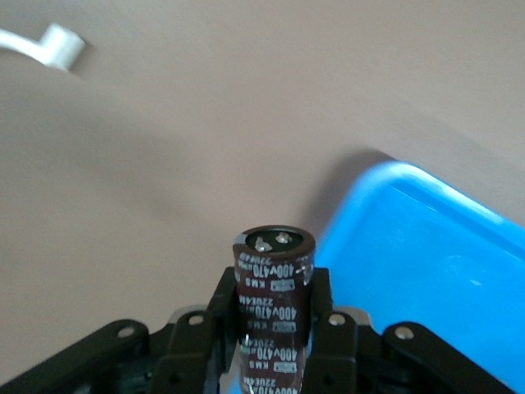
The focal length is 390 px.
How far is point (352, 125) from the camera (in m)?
0.306
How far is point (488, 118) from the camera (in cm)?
32.0
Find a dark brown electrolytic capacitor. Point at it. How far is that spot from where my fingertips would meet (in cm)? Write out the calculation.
Where the fingertips would meet: pixel (275, 304), depth: about 16.4 cm
Dark brown electrolytic capacitor: pixel (273, 300), depth: about 13.0 cm
Ahead = object depth - fingertip depth = 13.0 - 16.4 = -3.4 cm
Right of the fingertips: about 0.1 cm
Down from the fingertips: about -1.5 cm
Straight-line distance = sqrt(ahead^2 + right^2 + down^2) = sqrt((-3.4)^2 + 0.1^2 + (-1.5)^2) = 3.7 cm
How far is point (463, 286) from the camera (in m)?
0.340
